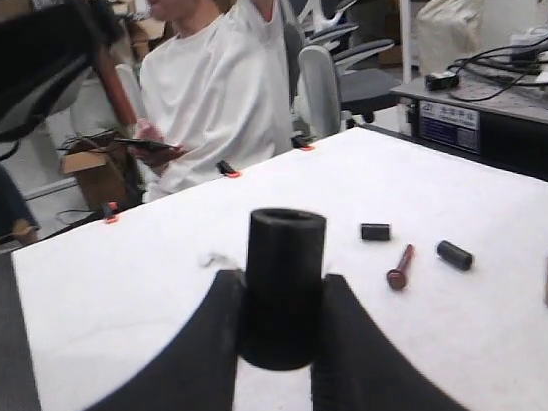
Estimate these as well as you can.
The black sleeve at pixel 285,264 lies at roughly 11 centimetres from the camera.
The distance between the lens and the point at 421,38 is 306 centimetres.
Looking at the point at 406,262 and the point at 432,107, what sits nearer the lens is the point at 406,262.
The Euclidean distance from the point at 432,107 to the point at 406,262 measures 40 centimetres.
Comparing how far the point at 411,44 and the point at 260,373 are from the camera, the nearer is the point at 260,373.
